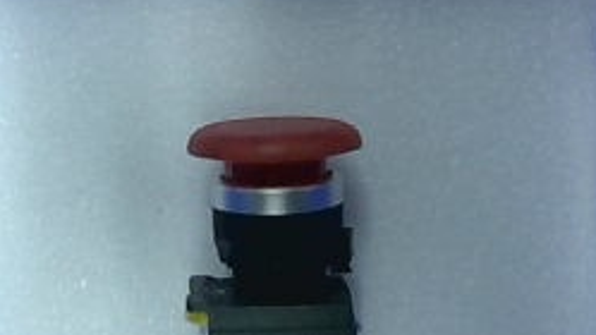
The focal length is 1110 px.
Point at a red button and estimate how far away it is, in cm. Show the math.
Position in the image: (281, 149)
Edges: (190, 151), (348, 151)
Apparent size = 348 - 190 = 158 px
True size ~ 3.3 cm
Distance = focal length * true size / apparent size = 1110 * 3.3 / 158 = 23.2 cm
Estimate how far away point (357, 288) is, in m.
0.269
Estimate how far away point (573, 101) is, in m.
0.261
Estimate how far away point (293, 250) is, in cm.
23.6
